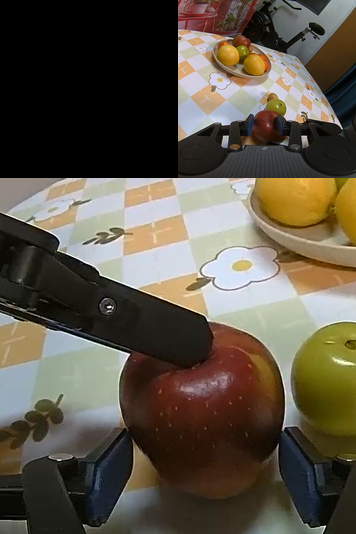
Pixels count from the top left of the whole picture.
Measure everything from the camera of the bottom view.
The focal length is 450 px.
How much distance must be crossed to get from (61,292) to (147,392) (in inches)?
1.55

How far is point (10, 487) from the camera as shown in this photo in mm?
91

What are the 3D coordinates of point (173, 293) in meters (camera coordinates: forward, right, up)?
(0.300, -0.003, 0.041)

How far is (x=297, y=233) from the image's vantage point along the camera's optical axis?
30.7 cm

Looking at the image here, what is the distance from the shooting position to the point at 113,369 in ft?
0.847

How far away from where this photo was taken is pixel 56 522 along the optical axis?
7.3 centimetres

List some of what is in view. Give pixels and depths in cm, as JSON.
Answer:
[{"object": "green apple", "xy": [346, 378], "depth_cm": 15.8}, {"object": "red apple", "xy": [202, 412], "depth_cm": 12.6}]

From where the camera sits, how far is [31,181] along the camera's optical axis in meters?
1.210

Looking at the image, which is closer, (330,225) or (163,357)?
(163,357)

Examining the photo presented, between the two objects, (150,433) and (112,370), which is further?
(112,370)

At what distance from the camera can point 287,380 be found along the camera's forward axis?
0.710ft

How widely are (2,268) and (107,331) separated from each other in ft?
0.129

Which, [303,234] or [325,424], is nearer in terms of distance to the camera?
[325,424]

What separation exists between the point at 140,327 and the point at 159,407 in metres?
0.024

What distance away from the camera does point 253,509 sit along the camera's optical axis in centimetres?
17.0

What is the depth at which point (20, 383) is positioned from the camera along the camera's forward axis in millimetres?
270

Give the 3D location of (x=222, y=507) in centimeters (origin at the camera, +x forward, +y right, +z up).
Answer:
(17.4, 1.7, -6.0)

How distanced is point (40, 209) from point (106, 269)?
0.232 meters
